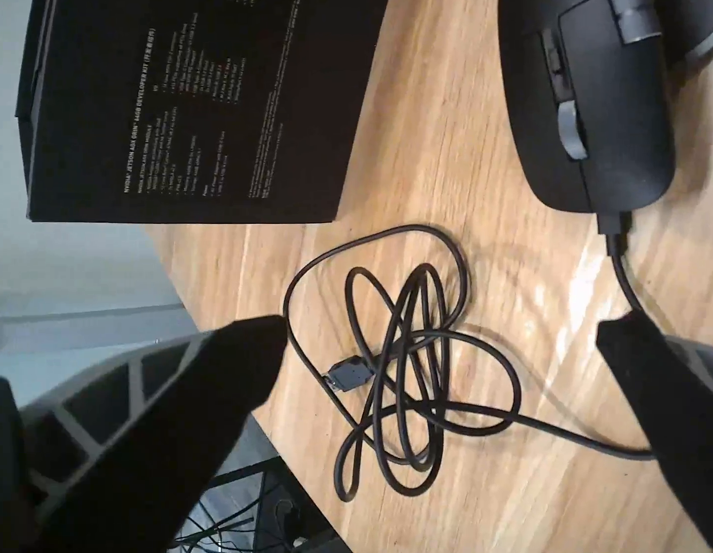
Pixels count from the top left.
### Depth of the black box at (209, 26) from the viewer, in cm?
The camera is separated from the black box at (209, 26) by 20.0cm.

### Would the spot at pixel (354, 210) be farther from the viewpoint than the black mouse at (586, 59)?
yes

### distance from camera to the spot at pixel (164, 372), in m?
The spot at pixel (164, 372) appears at a camera distance of 0.085m.

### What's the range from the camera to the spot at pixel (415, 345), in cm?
The spot at pixel (415, 345) appears at a camera distance of 23.6cm.

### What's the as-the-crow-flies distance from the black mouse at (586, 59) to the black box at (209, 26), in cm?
The Euclidean distance from the black mouse at (586, 59) to the black box at (209, 26) measures 15.9cm.

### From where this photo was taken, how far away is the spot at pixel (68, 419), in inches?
Seen from the camera, the spot at pixel (68, 419) lies at a depth of 2.9in.

